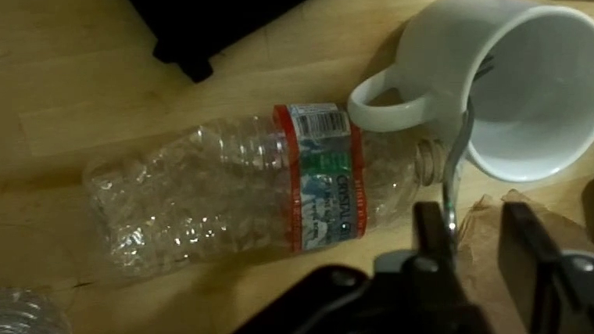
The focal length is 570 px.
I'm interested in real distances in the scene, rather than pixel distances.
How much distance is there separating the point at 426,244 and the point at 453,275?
1.8 cm

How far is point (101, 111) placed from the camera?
0.985ft

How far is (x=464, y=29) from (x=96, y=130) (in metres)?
0.187

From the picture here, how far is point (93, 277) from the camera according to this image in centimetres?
33.3

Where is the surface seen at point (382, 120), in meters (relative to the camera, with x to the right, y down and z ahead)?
(0.039, -0.021, 0.259)

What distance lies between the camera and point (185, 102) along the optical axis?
30.8 cm

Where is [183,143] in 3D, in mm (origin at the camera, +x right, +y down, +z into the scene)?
(-52, -11, 274)

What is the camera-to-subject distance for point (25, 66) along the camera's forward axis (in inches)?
11.21

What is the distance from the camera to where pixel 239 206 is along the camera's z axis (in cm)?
29.7

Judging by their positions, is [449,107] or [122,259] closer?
[449,107]

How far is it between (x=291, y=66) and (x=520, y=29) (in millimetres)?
121

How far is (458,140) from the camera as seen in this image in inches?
9.32

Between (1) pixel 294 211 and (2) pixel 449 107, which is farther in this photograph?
(1) pixel 294 211

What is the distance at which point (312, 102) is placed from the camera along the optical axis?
32.5 cm

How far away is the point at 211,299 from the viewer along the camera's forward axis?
0.357 m

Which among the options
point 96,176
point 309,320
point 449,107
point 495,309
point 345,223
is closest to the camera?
point 309,320

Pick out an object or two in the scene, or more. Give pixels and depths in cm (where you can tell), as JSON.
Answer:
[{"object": "counter", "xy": [3, 55], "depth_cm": 28.1}, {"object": "mug", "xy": [540, 91], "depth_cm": 29.4}, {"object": "fork", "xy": [456, 155]}]

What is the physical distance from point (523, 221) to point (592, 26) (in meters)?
0.136
